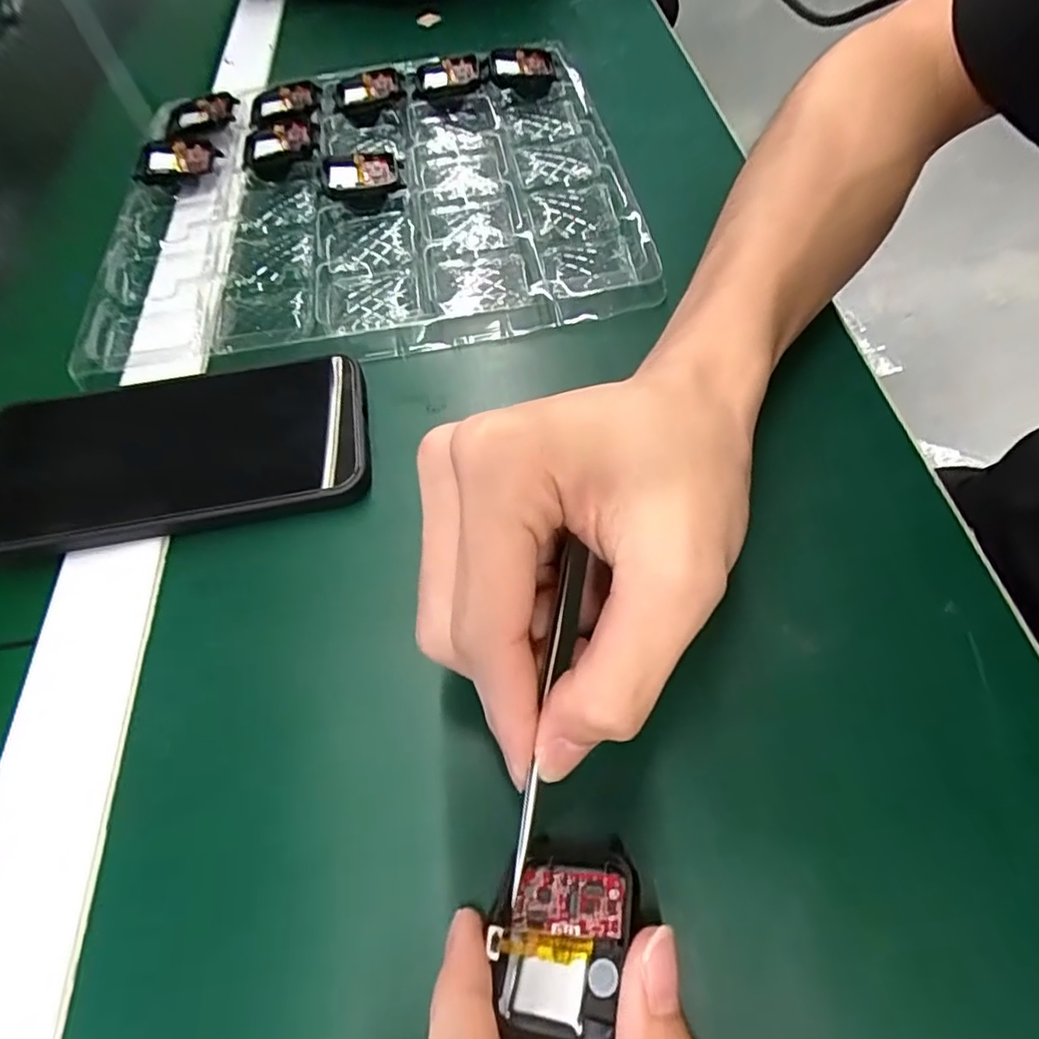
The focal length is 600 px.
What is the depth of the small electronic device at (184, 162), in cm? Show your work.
Edge pixels: (137, 160), (222, 156)
Real size: about 5.2 cm
Size in pixels = sqrt((222 - 137)^2 + (160 - 156)^2) = 85 px
Distance = focal length * real size / size in pixels = 600 * 5.2 / 85 = 36.7 cm
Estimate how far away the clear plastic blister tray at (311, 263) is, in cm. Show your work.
Edge pixels: (67, 364), (664, 277)
Real size: about 34.3 cm
Size in pixels = sqrt((664 - 67)^2 + (364 - 277)^2) = 603 px
Distance = focal length * real size / size in pixels = 600 * 34.3 / 603 = 34.1 cm
